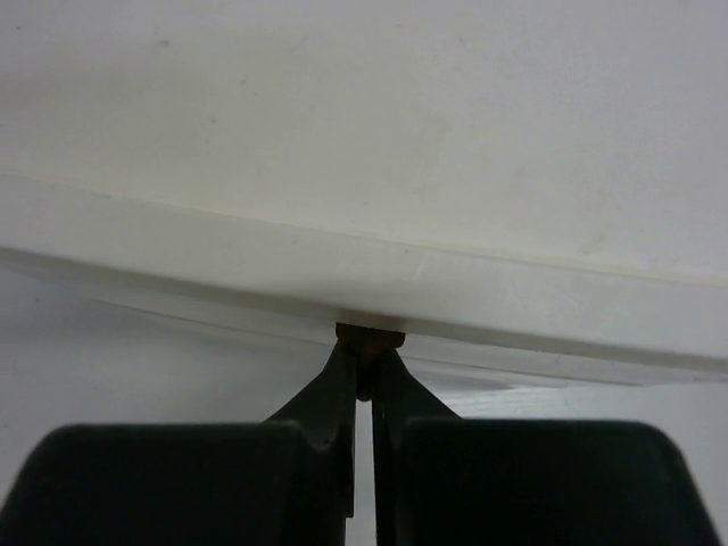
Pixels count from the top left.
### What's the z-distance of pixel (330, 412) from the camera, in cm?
The distance from the camera to pixel (330, 412) is 8.5 centimetres.

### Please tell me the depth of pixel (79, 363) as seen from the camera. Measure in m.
In this image, the depth of pixel (79, 363) is roughly 0.320 metres.

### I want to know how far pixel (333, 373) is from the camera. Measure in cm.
The camera sees pixel (333, 373) at a depth of 10.7 centimetres.

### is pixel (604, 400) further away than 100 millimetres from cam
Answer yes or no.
yes

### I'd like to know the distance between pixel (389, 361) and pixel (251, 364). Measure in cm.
Measured point to point, pixel (389, 361) and pixel (251, 364) are 23.0 centimetres apart.

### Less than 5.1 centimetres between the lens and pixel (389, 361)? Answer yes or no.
no

